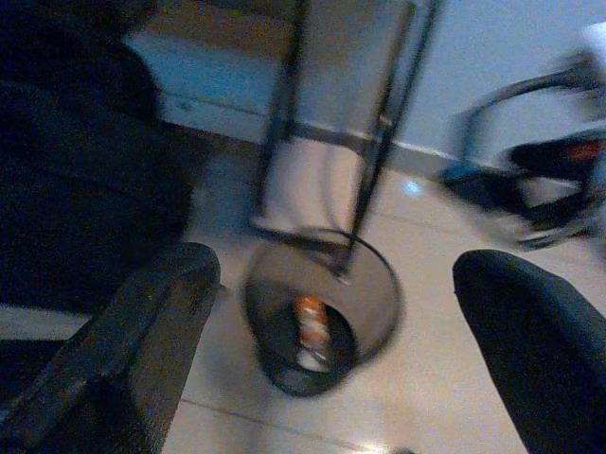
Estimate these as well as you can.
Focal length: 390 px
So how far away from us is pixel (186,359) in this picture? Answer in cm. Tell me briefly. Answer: From where the picture was taken, pixel (186,359) is about 8.4 centimetres away.
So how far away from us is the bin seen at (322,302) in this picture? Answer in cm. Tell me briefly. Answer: From where the picture was taken, the bin seen at (322,302) is about 83.9 centimetres away.
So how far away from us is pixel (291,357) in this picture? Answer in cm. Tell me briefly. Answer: From where the picture was taken, pixel (291,357) is about 76.8 centimetres away.
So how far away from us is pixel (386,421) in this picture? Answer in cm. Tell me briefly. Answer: From where the picture was taken, pixel (386,421) is about 74.0 centimetres away.
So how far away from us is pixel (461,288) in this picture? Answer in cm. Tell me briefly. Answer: From where the picture was taken, pixel (461,288) is about 10.0 centimetres away.
